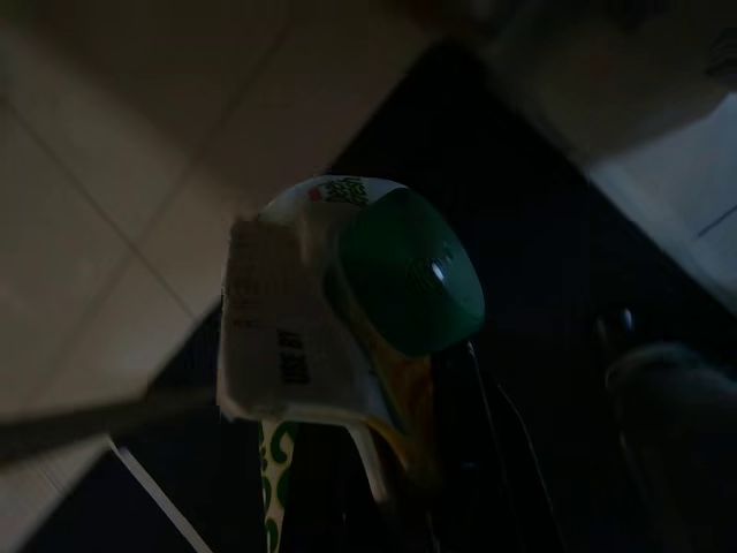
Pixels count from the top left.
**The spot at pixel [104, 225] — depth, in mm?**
872 mm

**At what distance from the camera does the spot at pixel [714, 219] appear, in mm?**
560 mm

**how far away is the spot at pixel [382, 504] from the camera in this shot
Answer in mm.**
66 mm

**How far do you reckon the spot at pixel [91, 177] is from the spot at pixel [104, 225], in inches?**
3.6 in

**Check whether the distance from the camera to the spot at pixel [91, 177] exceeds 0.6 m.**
yes

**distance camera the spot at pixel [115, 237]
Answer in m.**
0.867 m

